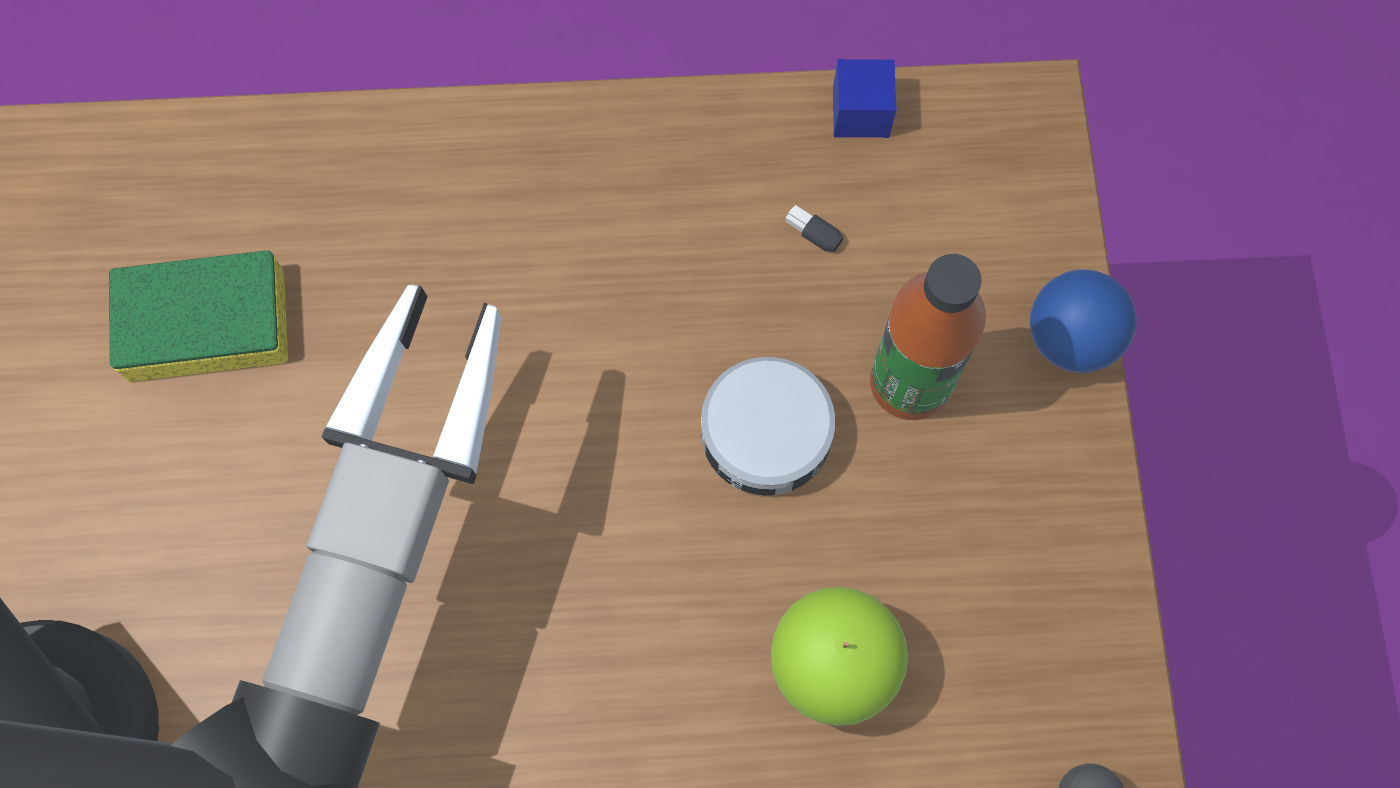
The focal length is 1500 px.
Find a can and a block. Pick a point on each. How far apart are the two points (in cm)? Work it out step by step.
Can: pixel (767, 426), depth ≈ 94.4 cm
Block: pixel (864, 98), depth ≈ 101.3 cm
Offset in the image plane ≈ 23.0 cm
Depth offset = 101.3 − 94.4 = 6.9 cm
Total distance = √(offset in the image plane² + depth offset²) = √(23.0² + 6.9²) = 24.0 cm
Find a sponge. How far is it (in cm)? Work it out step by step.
Location: (197, 316)
Edges: (109, 326), (285, 305)
Size in the image = √((285 − 109)² + (326 − 305)²) = 177 px
Real size ≈ 11.2 cm
Depth = focal length × real size ÷ size in the image = 1500 × 11.2 ÷ 177 = 94.9 cm
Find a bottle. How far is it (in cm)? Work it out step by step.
Location: (929, 338)
Edges: (889, 316), (970, 356)
Size in the image = √((970 − 889)² + (356 − 316)²) = 90 px
Real size ≈ 5.2 cm
Depth = focal length × real size ÷ size in the image = 1500 × 5.2 ÷ 90 = 86.7 cm
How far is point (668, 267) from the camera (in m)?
1.016
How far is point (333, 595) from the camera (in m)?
0.786
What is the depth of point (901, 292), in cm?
87.5
